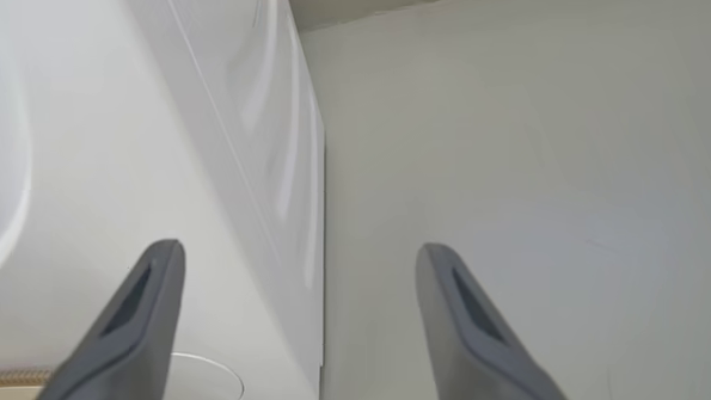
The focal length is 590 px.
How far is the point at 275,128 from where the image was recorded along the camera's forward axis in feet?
1.559

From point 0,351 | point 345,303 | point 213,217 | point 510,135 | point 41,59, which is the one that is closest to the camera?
point 41,59

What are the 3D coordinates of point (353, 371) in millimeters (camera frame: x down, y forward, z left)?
(150, 528, 3)

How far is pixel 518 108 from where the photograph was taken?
713 millimetres

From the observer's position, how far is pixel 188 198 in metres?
0.317

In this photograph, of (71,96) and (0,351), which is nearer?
(71,96)

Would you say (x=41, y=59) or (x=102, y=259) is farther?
(x=102, y=259)

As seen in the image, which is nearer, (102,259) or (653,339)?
(102,259)

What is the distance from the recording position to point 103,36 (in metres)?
0.246

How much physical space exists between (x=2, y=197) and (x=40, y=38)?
12.7cm

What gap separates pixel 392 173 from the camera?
2.258 ft

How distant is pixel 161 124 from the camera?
0.923 ft

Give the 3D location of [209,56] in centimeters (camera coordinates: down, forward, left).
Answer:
(-8.5, 33.6, 8.6)

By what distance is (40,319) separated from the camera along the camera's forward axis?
0.395m

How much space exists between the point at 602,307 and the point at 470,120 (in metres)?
0.280

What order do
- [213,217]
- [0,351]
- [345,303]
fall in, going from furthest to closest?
[345,303] → [0,351] → [213,217]

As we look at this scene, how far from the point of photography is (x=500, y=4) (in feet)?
2.843

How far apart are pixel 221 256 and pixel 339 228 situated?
1.001 feet

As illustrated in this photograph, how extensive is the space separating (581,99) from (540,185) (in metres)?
0.141

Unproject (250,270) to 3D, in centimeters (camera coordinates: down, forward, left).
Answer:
(4.4, 36.5, 6.5)

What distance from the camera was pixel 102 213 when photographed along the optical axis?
12.70 inches

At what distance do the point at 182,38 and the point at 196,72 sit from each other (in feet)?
0.070

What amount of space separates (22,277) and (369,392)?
294 mm
